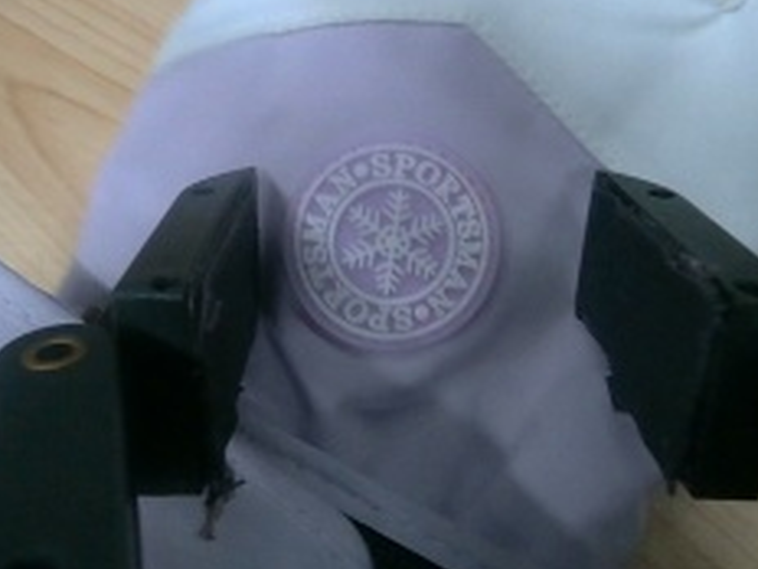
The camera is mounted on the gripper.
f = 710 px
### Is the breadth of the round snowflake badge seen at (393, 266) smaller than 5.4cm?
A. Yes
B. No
A

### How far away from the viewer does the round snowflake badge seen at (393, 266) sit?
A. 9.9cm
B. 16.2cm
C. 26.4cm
A

